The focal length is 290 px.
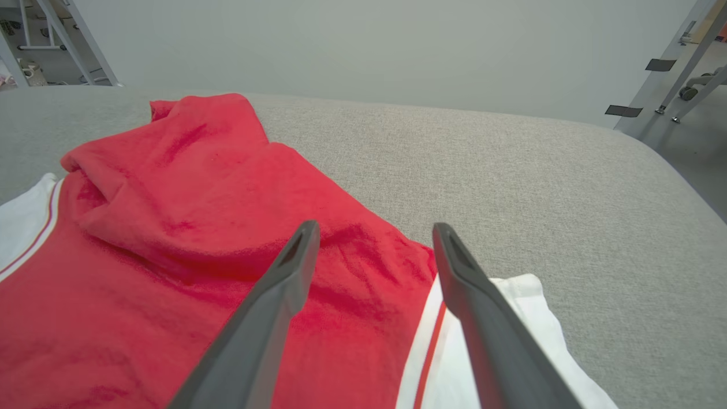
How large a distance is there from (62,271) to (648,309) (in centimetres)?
40.4

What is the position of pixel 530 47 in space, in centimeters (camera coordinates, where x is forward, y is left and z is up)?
(50.0, -30.1, 28.4)

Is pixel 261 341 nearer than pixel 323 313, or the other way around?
pixel 261 341

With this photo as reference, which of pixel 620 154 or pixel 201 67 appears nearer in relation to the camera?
pixel 620 154

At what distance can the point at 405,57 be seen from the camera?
0.550m

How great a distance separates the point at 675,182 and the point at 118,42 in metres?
1.028

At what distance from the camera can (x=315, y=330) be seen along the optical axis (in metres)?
0.162

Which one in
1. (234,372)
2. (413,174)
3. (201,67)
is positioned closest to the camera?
(234,372)

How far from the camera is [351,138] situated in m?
0.308

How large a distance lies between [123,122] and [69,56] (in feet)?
7.151

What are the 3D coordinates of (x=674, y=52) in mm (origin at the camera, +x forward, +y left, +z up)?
(458, -543, 267)

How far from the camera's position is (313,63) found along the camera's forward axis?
0.589 m

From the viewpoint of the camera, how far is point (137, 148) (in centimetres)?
24.1

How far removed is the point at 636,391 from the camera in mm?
149

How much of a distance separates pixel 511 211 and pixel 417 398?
0.165m

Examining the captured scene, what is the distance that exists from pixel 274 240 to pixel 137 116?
1.020 ft

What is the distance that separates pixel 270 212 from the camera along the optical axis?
0.176m

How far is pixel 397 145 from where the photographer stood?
301mm

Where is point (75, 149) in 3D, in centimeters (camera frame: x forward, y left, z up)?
(22.3, 23.6, 4.5)

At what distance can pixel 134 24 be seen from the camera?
590mm

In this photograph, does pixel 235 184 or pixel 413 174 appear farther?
pixel 413 174

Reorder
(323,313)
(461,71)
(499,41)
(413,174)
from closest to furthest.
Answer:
(323,313), (413,174), (499,41), (461,71)

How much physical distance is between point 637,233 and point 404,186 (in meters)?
0.198
